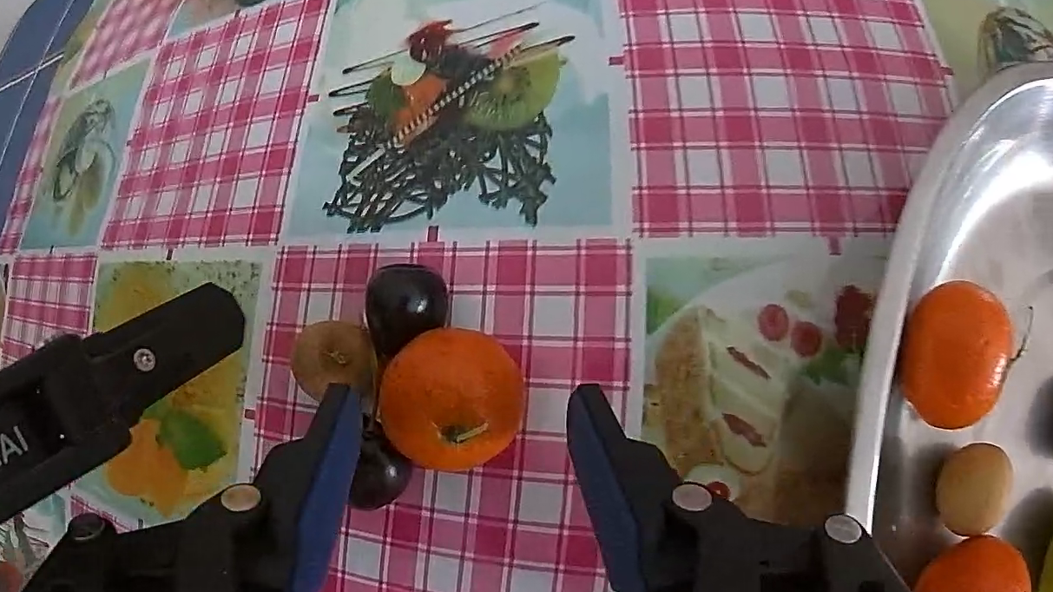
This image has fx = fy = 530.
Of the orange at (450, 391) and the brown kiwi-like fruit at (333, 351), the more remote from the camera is the brown kiwi-like fruit.
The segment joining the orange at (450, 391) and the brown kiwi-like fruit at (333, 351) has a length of 40 millimetres.
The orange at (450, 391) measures 36 millimetres across.
